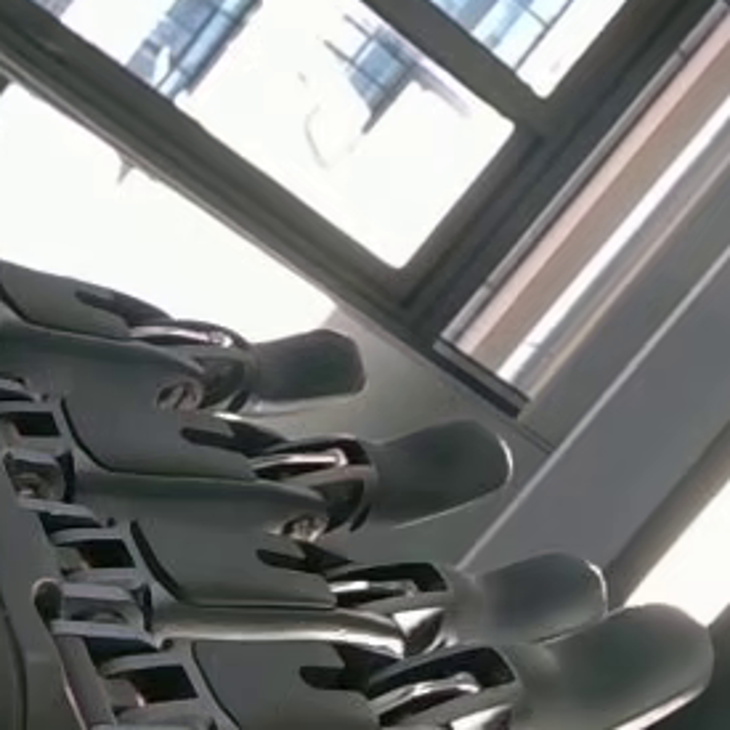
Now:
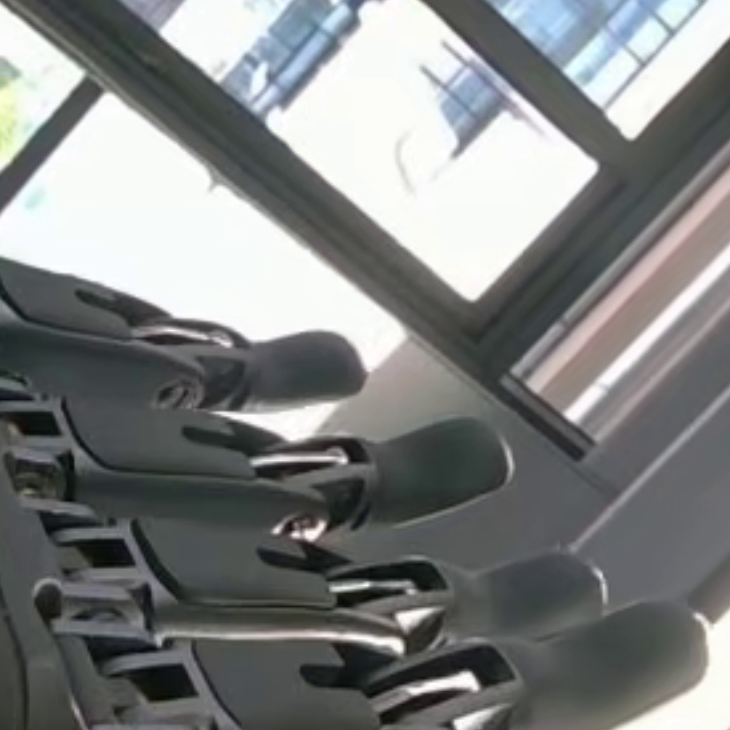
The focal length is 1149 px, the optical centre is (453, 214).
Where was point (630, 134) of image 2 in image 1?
[542, 92]
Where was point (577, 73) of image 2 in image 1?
[485, 36]
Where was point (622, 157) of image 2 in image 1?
[536, 116]
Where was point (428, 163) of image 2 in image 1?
[341, 136]
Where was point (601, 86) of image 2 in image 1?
[509, 48]
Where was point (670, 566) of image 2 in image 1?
[614, 517]
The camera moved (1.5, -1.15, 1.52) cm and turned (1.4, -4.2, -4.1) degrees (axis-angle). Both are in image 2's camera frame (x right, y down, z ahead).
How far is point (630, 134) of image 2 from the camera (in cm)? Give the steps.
Same point in image 1: (542, 92)
Lens distortion: small
With the camera's turn undone = (542, 92) rotated by (-1.4, 4.2, 4.1) degrees = (635, 129)
Parallax in x = 635 − 630 = 5 px, too small to triangulate
Depth ≈ 307.5 cm
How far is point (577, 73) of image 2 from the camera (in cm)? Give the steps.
Same point in image 1: (485, 36)
Lens distortion: small
With the camera's turn undone = (485, 36) rotated by (-1.4, 4.2, 4.1) degrees = (581, 70)
Parallax in x = 581 − 577 = 4 px, too small to triangulate
Depth ≈ 305.7 cm
